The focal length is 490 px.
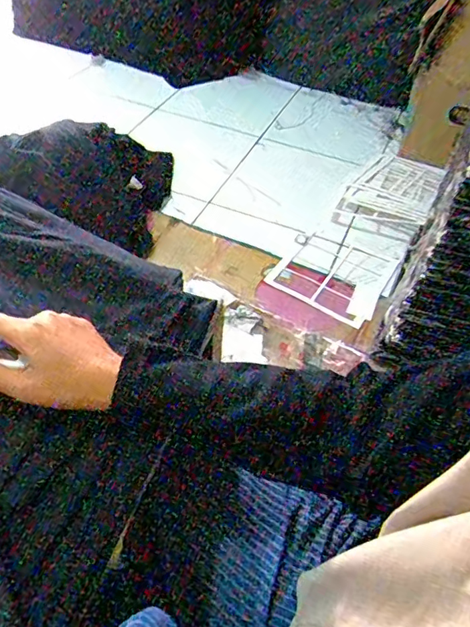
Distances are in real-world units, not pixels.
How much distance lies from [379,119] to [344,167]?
212 mm

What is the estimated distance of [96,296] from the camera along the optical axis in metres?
0.472

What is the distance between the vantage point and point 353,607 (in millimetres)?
345

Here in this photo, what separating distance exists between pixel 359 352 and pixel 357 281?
21.2 cm

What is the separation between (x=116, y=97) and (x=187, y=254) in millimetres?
757

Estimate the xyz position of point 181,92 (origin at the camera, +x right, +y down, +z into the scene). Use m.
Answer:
(-0.148, -0.616, 1.373)

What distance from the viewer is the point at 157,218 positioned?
102.2cm

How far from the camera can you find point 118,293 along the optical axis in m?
0.478

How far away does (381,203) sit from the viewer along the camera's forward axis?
1075mm

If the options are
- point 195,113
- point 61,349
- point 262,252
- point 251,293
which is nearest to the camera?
point 61,349

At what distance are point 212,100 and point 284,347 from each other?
2.797ft

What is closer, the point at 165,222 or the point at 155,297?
the point at 155,297

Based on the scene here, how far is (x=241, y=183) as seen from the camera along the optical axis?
111.4 centimetres

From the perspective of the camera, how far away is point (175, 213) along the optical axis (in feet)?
3.484

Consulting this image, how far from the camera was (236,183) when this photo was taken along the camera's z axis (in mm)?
1109

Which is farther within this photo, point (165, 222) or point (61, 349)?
point (165, 222)

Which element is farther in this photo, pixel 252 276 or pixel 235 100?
pixel 235 100

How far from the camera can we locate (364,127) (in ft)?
4.510

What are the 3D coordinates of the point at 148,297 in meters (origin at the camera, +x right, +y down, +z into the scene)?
(-0.084, -0.016, 0.482)

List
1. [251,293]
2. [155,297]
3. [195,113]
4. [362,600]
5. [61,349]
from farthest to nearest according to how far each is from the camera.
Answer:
[195,113], [251,293], [155,297], [61,349], [362,600]

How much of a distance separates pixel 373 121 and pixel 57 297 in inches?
47.32

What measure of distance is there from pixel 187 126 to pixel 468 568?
4.365ft

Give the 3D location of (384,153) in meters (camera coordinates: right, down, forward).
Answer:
(0.394, -0.421, 1.300)
